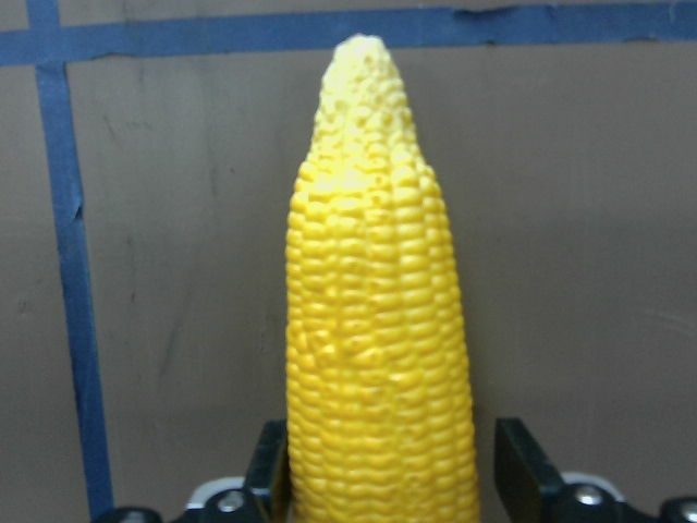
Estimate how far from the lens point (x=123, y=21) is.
That's 148 mm.
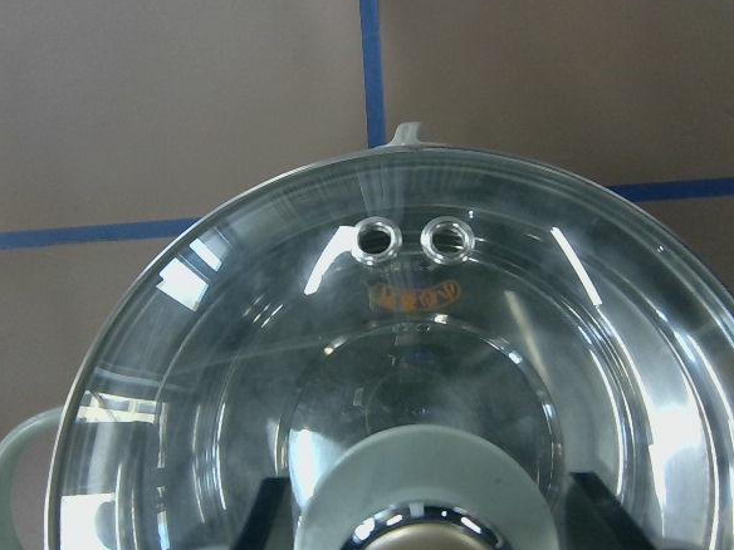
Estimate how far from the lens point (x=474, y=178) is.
That's 190 mm.
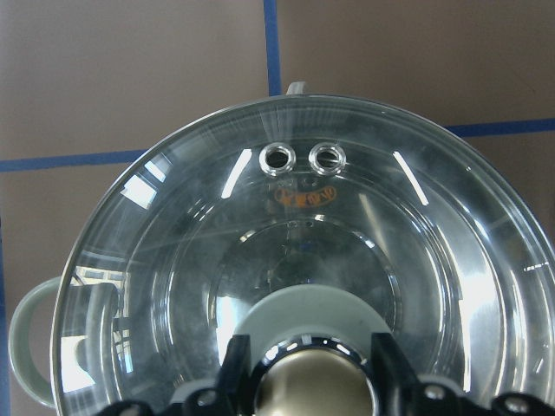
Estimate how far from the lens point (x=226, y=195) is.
That's 210 mm.
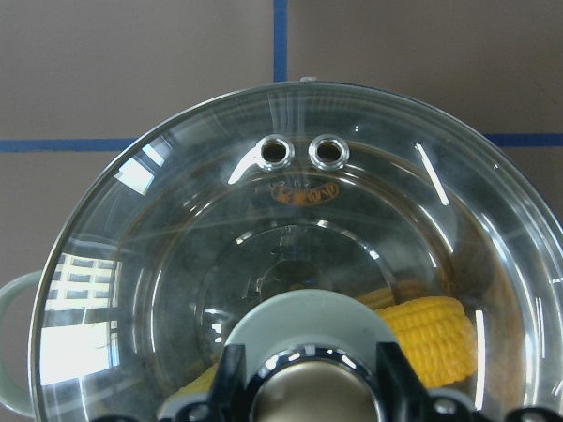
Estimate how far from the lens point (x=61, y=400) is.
That's 195 mm.
